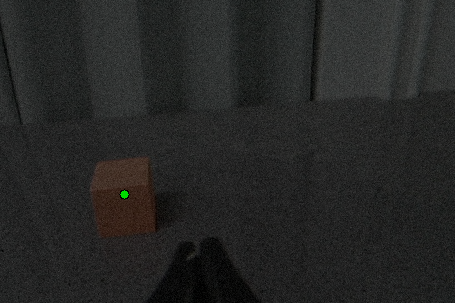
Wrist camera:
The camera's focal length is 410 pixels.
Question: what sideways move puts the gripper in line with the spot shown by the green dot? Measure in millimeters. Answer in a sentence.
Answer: For the fingers to line up with the spot shown by the green dot, the hand should shift 79 millimeters to the left.

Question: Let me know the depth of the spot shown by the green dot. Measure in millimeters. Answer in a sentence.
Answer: The range from the camera to the spot shown by the green dot is 418 millimeters.

